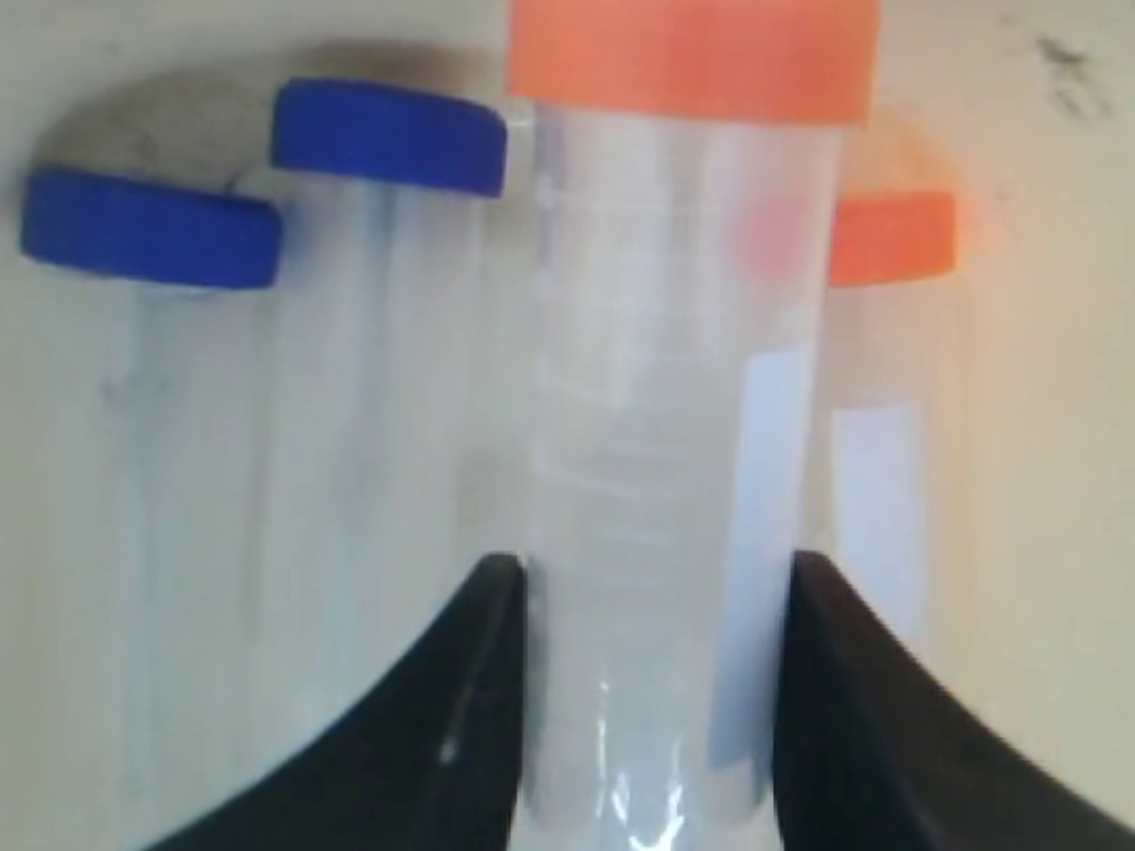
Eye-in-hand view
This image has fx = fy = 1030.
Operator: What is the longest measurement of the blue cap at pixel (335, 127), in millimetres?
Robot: 32
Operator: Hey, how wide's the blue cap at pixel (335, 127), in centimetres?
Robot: 1.3
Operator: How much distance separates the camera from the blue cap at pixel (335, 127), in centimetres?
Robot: 14.1
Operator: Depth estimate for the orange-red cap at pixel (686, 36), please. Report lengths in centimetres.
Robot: 8.4
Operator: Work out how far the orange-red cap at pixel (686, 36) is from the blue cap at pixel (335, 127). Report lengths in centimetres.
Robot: 7.4
